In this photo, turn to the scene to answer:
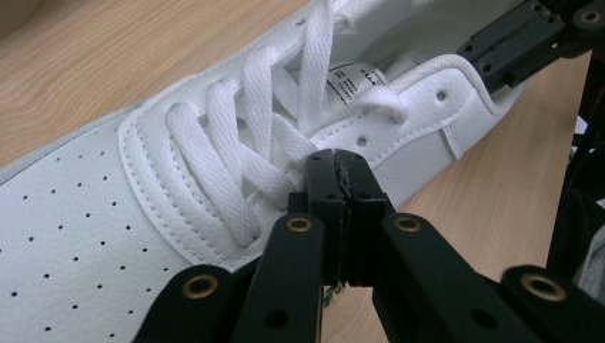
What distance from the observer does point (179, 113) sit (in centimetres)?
11.8

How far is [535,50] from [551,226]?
18.7 centimetres

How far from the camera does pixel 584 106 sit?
12.92 inches

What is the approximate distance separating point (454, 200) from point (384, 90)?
0.430 ft

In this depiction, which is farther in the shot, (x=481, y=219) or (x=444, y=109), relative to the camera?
(x=481, y=219)

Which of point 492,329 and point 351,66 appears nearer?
point 492,329

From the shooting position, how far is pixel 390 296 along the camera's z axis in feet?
0.234

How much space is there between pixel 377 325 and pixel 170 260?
116 millimetres

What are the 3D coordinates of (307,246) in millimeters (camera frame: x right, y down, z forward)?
(1, 16, 65)

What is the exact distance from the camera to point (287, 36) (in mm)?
127

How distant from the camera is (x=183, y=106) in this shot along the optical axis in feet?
0.393

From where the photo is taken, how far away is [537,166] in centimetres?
26.0

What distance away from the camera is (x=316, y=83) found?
12.3 centimetres

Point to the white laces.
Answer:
(243, 162)

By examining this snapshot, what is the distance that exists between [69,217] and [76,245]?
0.060ft

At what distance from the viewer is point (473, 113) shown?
128 mm

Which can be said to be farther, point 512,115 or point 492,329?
point 512,115

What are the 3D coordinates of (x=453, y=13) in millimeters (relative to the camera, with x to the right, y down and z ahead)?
(71, -74, 145)
